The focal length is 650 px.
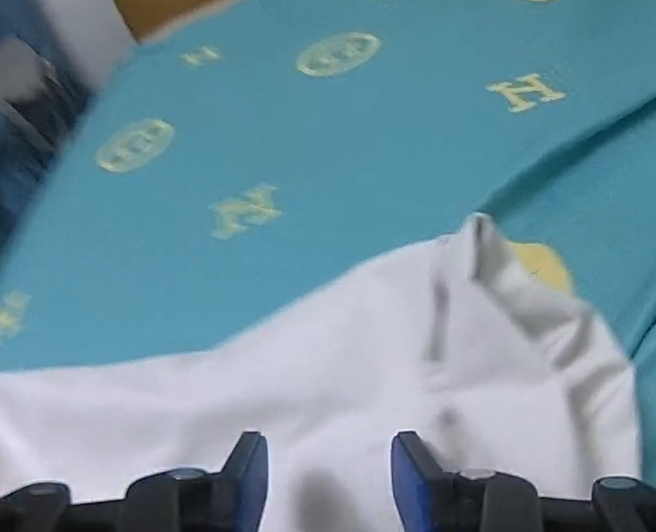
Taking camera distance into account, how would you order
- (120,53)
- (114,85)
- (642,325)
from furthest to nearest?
(120,53), (114,85), (642,325)

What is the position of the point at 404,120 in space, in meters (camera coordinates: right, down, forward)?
(0.053, -0.100, 0.435)

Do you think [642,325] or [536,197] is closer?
[642,325]

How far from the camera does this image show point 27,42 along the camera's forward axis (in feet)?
3.708

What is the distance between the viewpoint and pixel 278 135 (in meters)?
0.483

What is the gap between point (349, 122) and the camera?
0.460 meters

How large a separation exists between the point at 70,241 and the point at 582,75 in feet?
1.337

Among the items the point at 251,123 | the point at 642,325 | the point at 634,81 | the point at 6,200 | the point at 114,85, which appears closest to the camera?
the point at 642,325

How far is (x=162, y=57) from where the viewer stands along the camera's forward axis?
0.777m

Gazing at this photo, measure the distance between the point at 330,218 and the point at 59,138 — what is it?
2.601 feet

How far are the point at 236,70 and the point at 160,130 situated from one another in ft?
0.352

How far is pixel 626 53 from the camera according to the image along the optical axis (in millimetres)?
420

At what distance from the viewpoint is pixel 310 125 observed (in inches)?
18.85

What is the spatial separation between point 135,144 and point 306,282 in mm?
323

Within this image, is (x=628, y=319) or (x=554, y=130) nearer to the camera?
(x=628, y=319)

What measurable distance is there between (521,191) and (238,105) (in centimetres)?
31.4

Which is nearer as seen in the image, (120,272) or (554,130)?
(554,130)

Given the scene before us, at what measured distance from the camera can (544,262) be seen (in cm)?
28.6

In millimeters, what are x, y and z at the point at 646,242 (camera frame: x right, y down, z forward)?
(150, -12, 279)

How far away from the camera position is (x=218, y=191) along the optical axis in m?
0.453

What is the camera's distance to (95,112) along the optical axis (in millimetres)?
738

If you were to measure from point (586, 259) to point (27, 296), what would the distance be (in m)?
0.390

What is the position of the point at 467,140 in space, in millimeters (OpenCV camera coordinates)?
(86, -78, 391)
